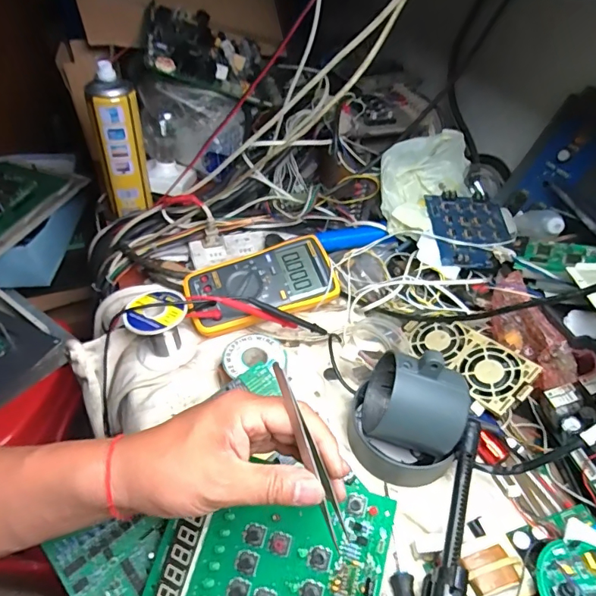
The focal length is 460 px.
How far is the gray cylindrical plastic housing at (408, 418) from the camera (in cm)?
42.3
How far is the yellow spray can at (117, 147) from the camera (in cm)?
65.7
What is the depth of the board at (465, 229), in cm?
59.7
